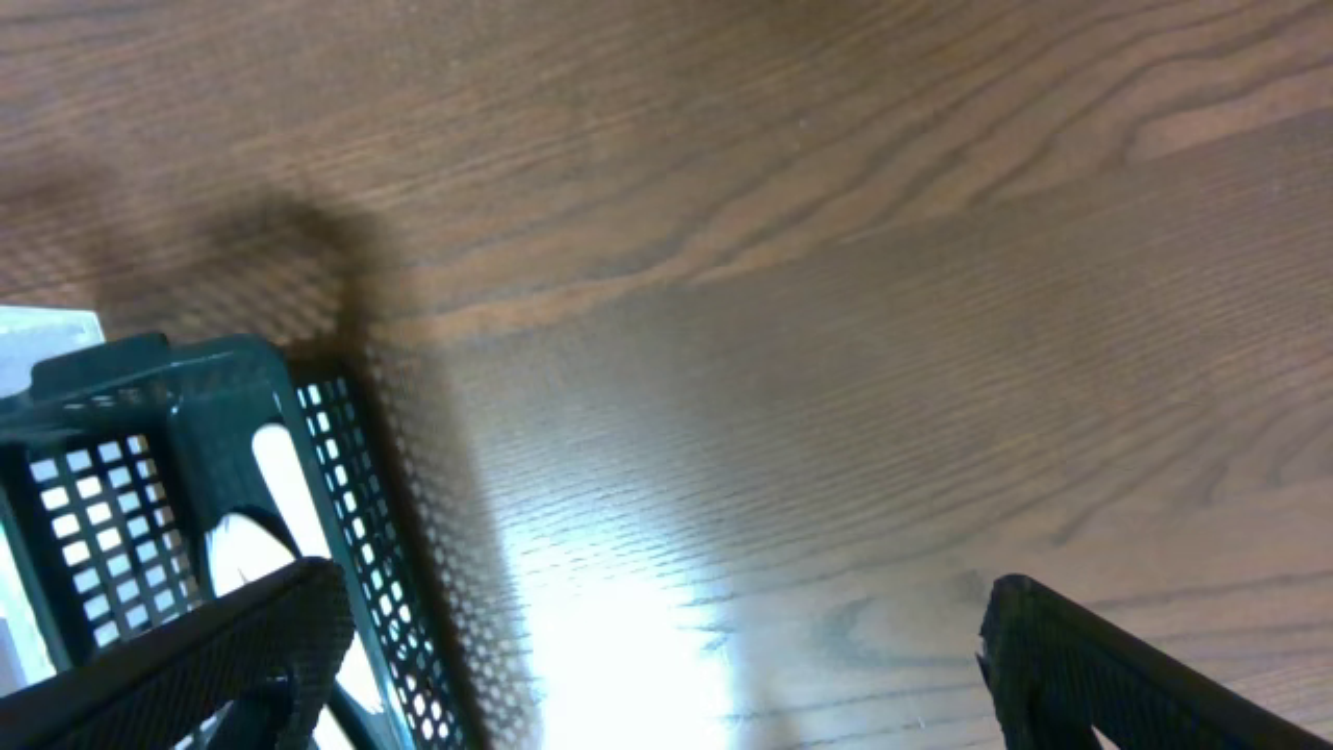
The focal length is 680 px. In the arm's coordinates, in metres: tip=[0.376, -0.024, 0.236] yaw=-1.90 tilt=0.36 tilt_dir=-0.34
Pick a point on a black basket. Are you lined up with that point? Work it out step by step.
Black basket: pixel (136, 417)
Where the gripper would land: (661, 407)
Error right in the picture ≈ -0.250 m
Error up in the picture ≈ -0.003 m
Picture right, in the arm's axes = (cos(yaw), sin(yaw)) = (cos(-1.90), sin(-1.90)) = (-0.323, -0.946)
Picture up, in the arm's axes = (-sin(yaw), cos(yaw)) = (0.946, -0.323)
Move = error right · picture right + error up · picture up = -0.250 · (-0.323, -0.946) + (-0.003) · (0.946, -0.323) = (0.078, 0.237) m
Goal = tip + move = (0.376, -0.024) + (0.078, 0.237) = (0.454, 0.213) m
Distance to move = √(0.078² + 0.237²) = 0.250 m
Lined up (within 0.02 m)? 0.250 ≥ 0.02, so no
